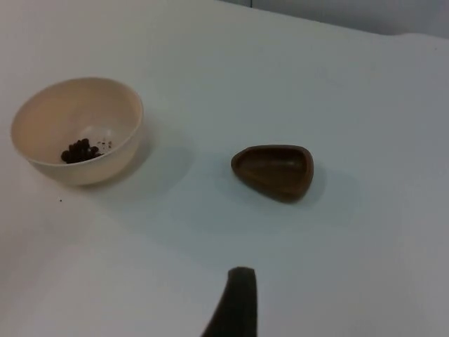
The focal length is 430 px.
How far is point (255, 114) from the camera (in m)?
0.577
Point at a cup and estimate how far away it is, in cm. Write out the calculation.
Pixel: (273, 170)
Edge pixels: (234, 173), (313, 173)
Size in pixels = 313 - 234 = 79 px
Actual size ≈ 8.8 cm
Distance from the camera = focal length × actual size / size in pixels = 430 × 8.8 / 79 = 47.9 cm
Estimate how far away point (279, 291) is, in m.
0.412
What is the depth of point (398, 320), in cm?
39.1
